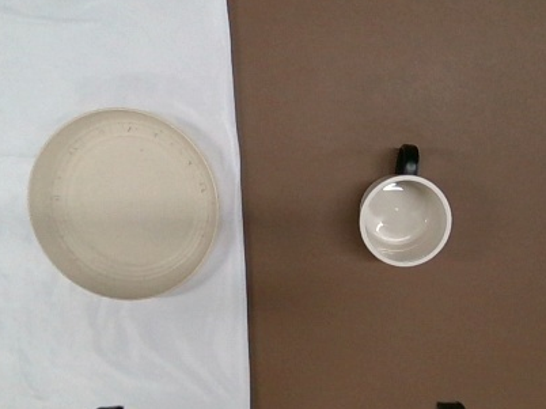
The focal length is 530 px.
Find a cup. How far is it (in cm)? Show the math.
Pixel: (404, 207)
Edge pixels: (362, 233), (438, 189)
Apparent span = sqrt((438 - 362)**2 + (233 - 189)**2) = 88 px
True span ~ 10.1 cm
Depth = focal length * true span / apparent span = 530 * 10.1 / 88 = 60.8 cm
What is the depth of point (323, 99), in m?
0.616
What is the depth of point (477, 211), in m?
0.629
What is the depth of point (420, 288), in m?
0.645
